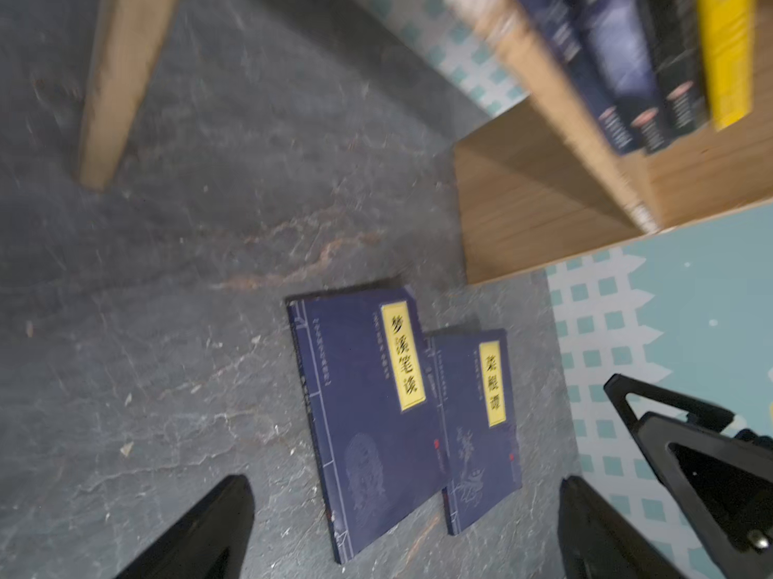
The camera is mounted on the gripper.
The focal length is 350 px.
If a vertical line is drawn on the image halfway between the navy book located at <370, 395> and the yellow book located at <727, 41>, is the yellow book located at <727, 41> to its left or right? right
With x increasing rightward in the image, would sorting the list [the navy book located at <370, 395>, the yellow book located at <727, 41>] by ascending x leave it unchanged? yes
In a y-up frame laid over the photo, is the y component of the offset vector from the navy book located at <370, 395> toward the yellow book located at <727, 41> positive or negative? positive
